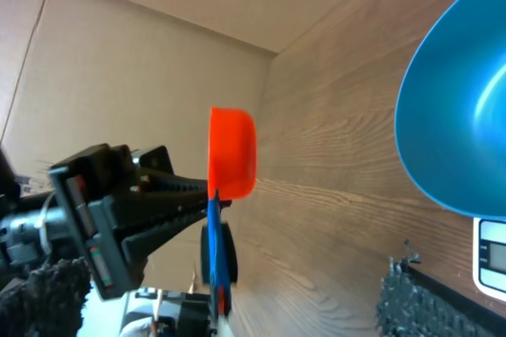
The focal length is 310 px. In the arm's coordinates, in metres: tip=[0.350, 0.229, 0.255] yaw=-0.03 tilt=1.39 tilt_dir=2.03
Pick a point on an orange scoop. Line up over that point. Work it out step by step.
Orange scoop: pixel (232, 162)
Spot straight below the gripper: right of the image
Error right in the image ~ -0.051 m
Error up in the image ~ 0.084 m
Image right, in the arm's axes = (cos(yaw), sin(yaw)) = (cos(-0.03), sin(-0.03)) = (1.000, -0.030)
Image up, in the arm's axes = (-sin(yaw), cos(yaw)) = (0.030, 1.000)
Move = error right * image right + error up * image up = -0.051 * (1.000, -0.030) + 0.084 * (0.030, 1.000) = (-0.048, 0.086) m
Goal = tip + move = (0.350, 0.229) + (-0.048, 0.086) = (0.302, 0.315) m
Distance to move = sqrt((-0.048)**2 + 0.086**2) = 0.098 m
Lined up before the move (within 0.02 m)? 0.098 >= 0.02, so no
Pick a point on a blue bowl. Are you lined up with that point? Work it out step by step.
Blue bowl: pixel (471, 109)
Spot straight below the gripper: right of the image
Error right in the image ~ -0.009 m
Error up in the image ~ 0.168 m
Image right, in the arm's axes = (cos(yaw), sin(yaw)) = (cos(-0.03), sin(-0.03)) = (1.000, -0.030)
Image up, in the arm's axes = (-sin(yaw), cos(yaw)) = (0.030, 1.000)
Move = error right * image right + error up * image up = -0.009 * (1.000, -0.030) + 0.168 * (0.030, 1.000) = (-0.004, 0.168) m
Goal = tip + move = (0.350, 0.229) + (-0.004, 0.168) = (0.346, 0.397) m
Distance to move = sqrt((-0.004)**2 + 0.168**2) = 0.168 m
Lined up (within 0.02 m)? 0.168 >= 0.02, so no
